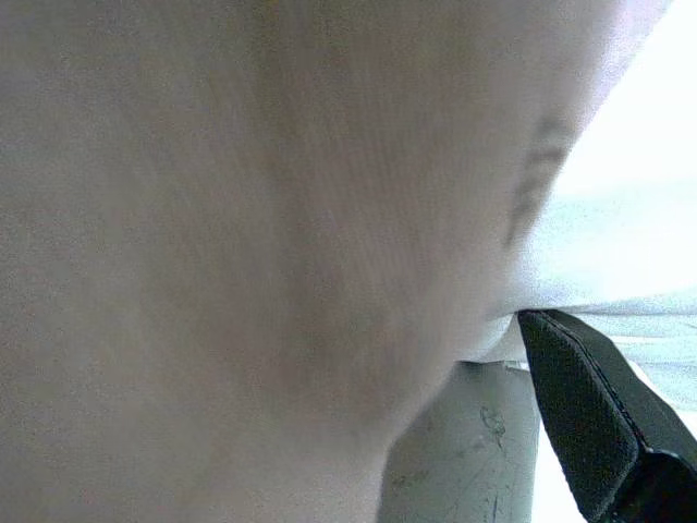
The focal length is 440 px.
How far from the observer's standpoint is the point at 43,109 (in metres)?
0.062

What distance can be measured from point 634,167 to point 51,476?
0.373 feet

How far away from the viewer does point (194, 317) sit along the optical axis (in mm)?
83

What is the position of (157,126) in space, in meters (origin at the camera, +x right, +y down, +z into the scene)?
(-0.030, -0.020, 0.070)

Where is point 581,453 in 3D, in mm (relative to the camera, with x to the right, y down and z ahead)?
(45, 38, 84)

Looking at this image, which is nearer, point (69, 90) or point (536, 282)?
point (69, 90)

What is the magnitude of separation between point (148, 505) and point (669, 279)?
0.119 m

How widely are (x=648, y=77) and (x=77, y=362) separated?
107 mm

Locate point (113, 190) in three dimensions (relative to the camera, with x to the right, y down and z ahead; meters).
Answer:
(-0.037, -0.010, 0.070)

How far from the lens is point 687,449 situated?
0.214ft

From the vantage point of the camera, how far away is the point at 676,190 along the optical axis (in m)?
0.085

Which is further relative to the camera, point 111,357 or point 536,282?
point 536,282

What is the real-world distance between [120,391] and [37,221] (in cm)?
3.1

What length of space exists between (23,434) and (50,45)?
0.183 ft

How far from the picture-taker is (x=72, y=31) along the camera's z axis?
61 millimetres

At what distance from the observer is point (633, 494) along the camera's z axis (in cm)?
7.1

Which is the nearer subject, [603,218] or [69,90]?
[69,90]

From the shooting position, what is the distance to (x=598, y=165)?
8.4 cm

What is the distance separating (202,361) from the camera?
0.085m

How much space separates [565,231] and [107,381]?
9.3 centimetres

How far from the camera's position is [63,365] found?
0.224 feet
